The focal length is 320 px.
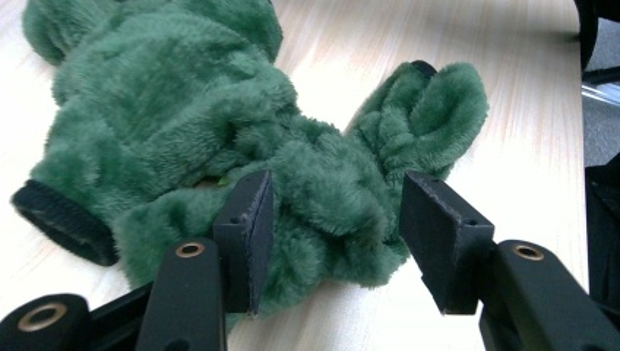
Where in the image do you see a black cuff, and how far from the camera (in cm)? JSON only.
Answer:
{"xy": [62, 220], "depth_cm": 12.0}

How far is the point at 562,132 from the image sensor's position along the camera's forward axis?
0.21 metres

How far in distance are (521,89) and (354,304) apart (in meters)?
0.19

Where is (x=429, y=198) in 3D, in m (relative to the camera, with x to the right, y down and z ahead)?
(0.033, 0.006, 0.085)

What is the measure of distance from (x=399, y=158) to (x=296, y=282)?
0.269 ft

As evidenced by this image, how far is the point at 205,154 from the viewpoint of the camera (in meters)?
0.14

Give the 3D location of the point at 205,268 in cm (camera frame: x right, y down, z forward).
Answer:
(-2.1, 1.9, 6.3)

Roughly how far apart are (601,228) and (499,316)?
285 mm

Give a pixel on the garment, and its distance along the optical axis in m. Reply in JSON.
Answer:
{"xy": [182, 110], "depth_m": 0.143}

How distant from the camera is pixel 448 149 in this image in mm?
157

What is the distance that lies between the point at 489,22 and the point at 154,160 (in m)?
0.27

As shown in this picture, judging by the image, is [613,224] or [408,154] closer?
[408,154]

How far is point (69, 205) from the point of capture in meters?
0.12

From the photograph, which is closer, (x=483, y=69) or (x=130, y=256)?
(x=130, y=256)

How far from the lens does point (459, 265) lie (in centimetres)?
7.4

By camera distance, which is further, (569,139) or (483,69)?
(483,69)

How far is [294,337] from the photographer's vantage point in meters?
0.14

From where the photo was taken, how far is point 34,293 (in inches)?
5.64

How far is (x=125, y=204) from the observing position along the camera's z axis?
13.2cm
